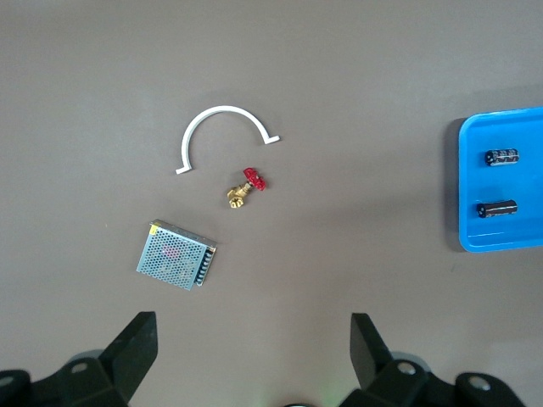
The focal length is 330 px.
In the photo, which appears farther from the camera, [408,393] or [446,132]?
[446,132]

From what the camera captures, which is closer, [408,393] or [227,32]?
[408,393]

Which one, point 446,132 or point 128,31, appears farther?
point 446,132

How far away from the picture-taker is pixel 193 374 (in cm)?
71.2

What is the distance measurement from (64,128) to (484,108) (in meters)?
0.793

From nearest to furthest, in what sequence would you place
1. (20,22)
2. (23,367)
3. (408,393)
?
(408,393)
(20,22)
(23,367)

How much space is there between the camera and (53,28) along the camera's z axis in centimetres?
58.0

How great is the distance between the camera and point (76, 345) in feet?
2.276

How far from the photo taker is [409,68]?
602 mm

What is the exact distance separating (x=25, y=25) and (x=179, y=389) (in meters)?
0.772

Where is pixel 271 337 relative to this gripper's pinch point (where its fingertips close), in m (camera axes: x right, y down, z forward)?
(0.006, 0.214, 0.533)

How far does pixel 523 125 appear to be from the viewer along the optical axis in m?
0.623

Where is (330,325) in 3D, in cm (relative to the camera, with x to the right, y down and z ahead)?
(11.9, 25.0, 69.4)

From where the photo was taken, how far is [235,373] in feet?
2.338

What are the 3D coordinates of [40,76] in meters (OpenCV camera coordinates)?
(-0.427, -0.238, 0.594)

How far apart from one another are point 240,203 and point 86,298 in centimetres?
38.5

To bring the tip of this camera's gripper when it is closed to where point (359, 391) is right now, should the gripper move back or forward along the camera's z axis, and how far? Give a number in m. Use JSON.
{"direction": "back", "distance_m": 0.077}

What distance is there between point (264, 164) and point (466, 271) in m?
0.471

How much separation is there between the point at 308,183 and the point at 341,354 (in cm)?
38.0

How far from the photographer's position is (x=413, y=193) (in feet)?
2.114

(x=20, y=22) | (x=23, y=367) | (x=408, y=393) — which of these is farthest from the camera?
(x=23, y=367)

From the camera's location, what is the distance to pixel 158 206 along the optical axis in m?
0.642

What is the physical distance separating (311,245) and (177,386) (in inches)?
16.99

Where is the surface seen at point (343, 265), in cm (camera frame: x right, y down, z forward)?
(14.0, 12.0, 66.9)

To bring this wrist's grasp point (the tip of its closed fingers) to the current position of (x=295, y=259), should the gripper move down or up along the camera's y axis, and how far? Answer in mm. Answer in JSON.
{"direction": "down", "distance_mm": 44}

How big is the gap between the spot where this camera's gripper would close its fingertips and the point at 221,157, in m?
0.496

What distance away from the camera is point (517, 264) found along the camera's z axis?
26.62 inches
